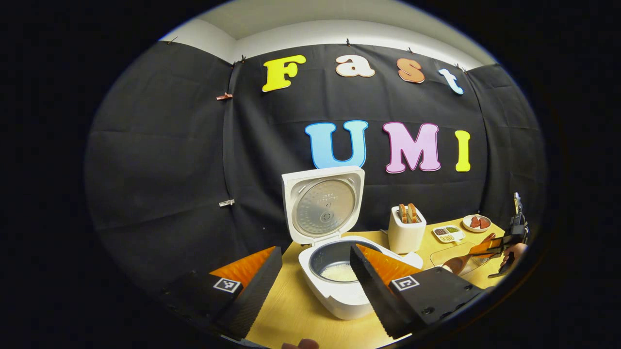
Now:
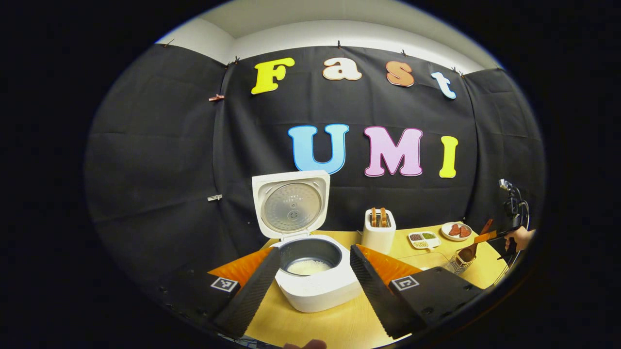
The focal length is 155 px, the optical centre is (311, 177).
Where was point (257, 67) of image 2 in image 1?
[266, 64]
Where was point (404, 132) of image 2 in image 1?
[421, 127]
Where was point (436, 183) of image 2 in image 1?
[454, 178]
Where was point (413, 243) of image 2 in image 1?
[439, 238]
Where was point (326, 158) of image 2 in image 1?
[347, 156]
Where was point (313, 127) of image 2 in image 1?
[331, 124]
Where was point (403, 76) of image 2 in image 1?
[414, 73]
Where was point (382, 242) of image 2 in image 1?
[412, 238]
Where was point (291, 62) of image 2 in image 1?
[302, 59]
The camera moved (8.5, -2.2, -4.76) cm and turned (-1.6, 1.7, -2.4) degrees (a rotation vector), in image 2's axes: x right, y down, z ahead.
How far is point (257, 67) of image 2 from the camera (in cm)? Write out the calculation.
Same point in image 1: (266, 64)
Lens distortion: too large to triangulate
Estimated depth ~ 77.0 cm
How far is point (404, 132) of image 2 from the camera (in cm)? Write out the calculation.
Same point in image 1: (421, 127)
Lens distortion: too large to triangulate
Estimated depth ~ 71.9 cm
